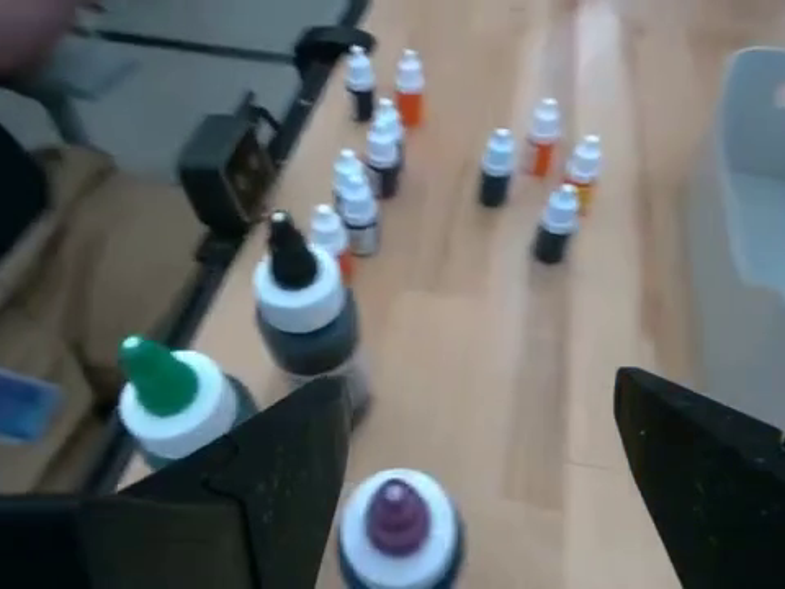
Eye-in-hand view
> What advance is still needed to bring the fingertips level with the green-capped? In m, please.
0.021 metres
> Tell me the sideways offset of the purple-tipped bottle @ (401,530) relative to the end effector. In m, please.
0.018 metres to the left
> Would the dark food coloring bottle @ (306,303) remain out ahead of the end effector after it moves 0.04 metres forward?
yes
> What lateral offset do the fingertips have to make up to be aligned with the dark food coloring bottle @ (306,303)? In m, please.
0.050 metres to the left
> How much do I need to move up or down, in my own frame, to center the gripper on the purple-tipped bottle @ (401,530)? In m, please.
0.030 metres down
